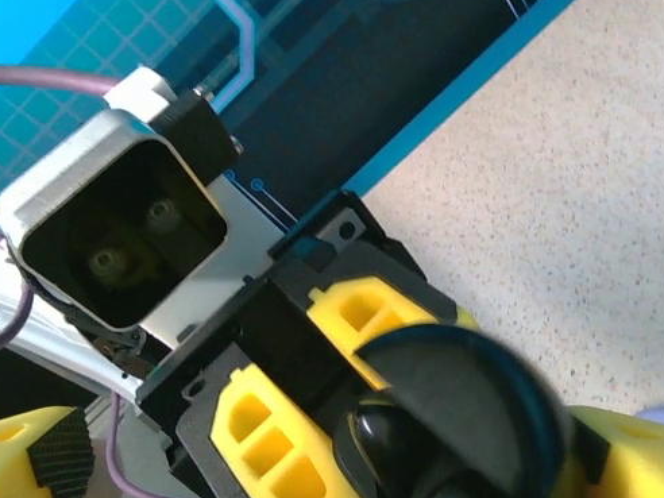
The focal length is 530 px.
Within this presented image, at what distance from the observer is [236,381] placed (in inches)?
5.20

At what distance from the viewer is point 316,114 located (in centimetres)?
73.1

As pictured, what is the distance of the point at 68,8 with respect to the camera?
578mm

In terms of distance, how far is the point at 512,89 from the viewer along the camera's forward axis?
0.654 m

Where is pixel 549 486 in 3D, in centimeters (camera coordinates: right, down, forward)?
(2.9, 3.2, 7.3)

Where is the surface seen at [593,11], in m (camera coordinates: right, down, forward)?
(0.317, -0.289, 0.644)

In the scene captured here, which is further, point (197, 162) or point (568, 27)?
point (568, 27)

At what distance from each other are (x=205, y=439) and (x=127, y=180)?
64 millimetres

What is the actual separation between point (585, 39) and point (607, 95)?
0.115m

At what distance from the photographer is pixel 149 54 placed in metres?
0.627

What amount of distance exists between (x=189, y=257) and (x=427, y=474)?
0.264 ft

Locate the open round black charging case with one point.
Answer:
[454, 385]

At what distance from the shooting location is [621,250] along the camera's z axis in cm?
43.6

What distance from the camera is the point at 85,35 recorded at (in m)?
0.595

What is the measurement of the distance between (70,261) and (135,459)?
0.656 meters

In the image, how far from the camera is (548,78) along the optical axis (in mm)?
622

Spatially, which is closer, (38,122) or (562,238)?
(562,238)

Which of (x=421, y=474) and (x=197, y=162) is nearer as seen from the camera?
(x=421, y=474)
